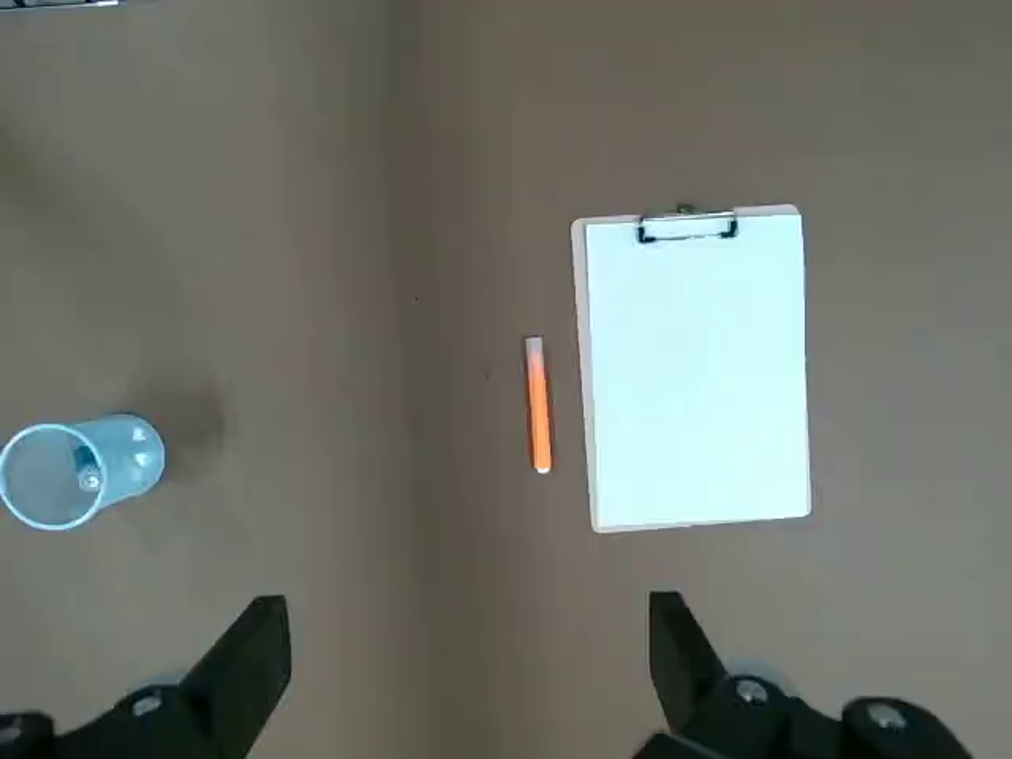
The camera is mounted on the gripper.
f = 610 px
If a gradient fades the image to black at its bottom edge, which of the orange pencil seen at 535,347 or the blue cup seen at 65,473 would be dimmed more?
the blue cup

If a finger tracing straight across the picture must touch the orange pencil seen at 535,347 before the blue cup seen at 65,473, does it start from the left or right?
right

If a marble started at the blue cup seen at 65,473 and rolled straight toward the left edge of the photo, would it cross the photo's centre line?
no

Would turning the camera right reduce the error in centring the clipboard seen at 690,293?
yes

